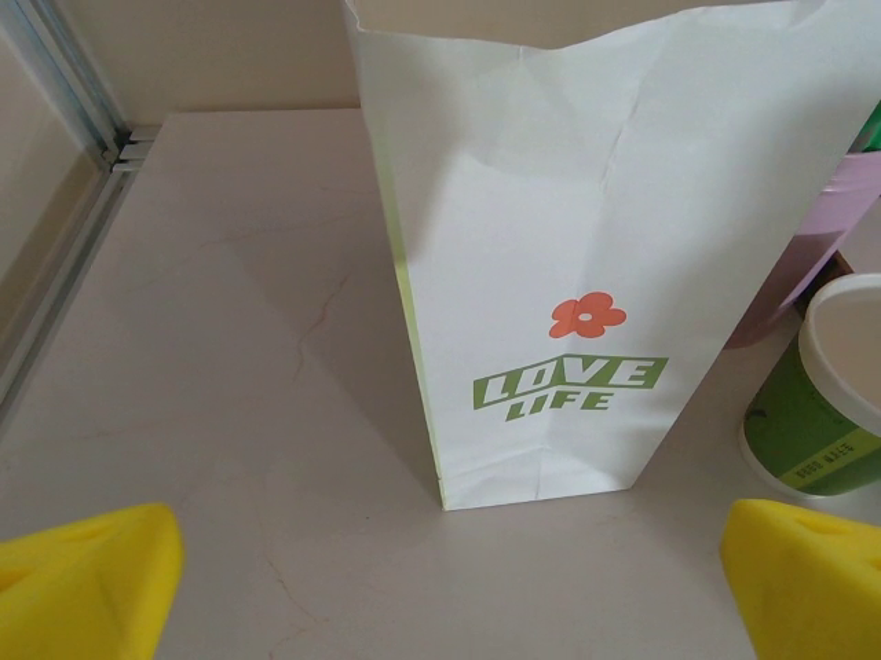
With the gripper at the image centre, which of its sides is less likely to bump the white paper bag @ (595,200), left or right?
left

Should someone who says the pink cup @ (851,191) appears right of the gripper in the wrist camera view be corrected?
no

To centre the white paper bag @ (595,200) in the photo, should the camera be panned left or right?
right

